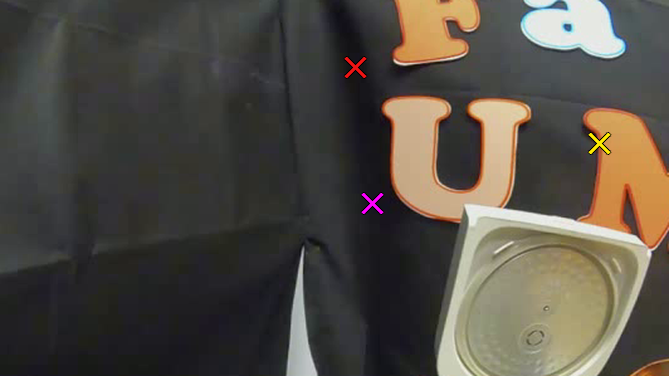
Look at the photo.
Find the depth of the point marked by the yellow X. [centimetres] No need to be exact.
Estimated at 69 cm.
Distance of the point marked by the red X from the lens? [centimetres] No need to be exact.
Roughly 105 cm.
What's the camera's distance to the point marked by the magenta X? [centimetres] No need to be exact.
The camera is 102 cm from the point marked by the magenta X.
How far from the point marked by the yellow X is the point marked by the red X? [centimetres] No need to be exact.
I'd say 64 cm.
